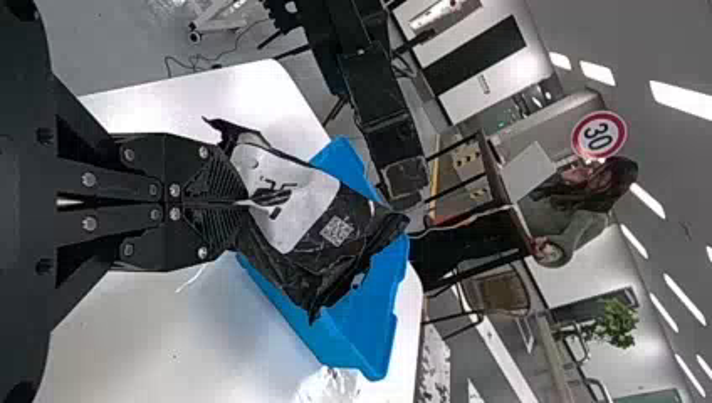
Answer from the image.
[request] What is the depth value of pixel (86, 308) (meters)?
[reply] 0.266 meters or so.
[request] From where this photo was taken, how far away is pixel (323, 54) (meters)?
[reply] Approximately 0.249 meters.
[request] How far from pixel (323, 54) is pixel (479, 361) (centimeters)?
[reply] Straight line: 364.1 centimeters.
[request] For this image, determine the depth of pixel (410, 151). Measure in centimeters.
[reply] About 20.3 centimeters.
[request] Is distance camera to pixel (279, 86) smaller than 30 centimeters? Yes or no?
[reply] no
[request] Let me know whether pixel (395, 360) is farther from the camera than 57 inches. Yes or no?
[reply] no
